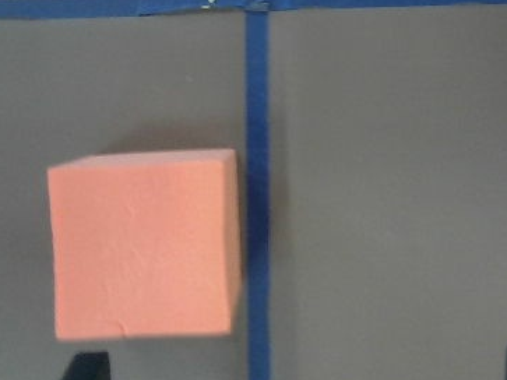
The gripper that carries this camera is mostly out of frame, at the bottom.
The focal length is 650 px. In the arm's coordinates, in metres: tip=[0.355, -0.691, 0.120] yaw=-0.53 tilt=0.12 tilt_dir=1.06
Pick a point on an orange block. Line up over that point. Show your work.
Orange block: at (145, 220)
Spot straight below the gripper: (287, 269)
Offset right in the picture ≈ -0.049 m
Offset up in the picture ≈ 0.030 m
Picture right, in the arm's axes = (cos(yaw), sin(yaw)) = (cos(-0.53), sin(-0.53)) = (0.863, -0.506)
Picture up, in the arm's axes = (-sin(yaw), cos(yaw)) = (0.506, 0.863)
Move = offset right × picture right + offset up × picture up = -0.049 × (0.863, -0.506) + 0.030 × (0.506, 0.863) = (-0.027, 0.051) m
New position = tip + move = (0.355, -0.691) + (-0.027, 0.051) = (0.328, -0.640) m
Length of the move = √((-0.027)² + 0.051²) = 0.058 m
Already lined up (within 0.02 m)? 0.058 ≥ 0.02, so no
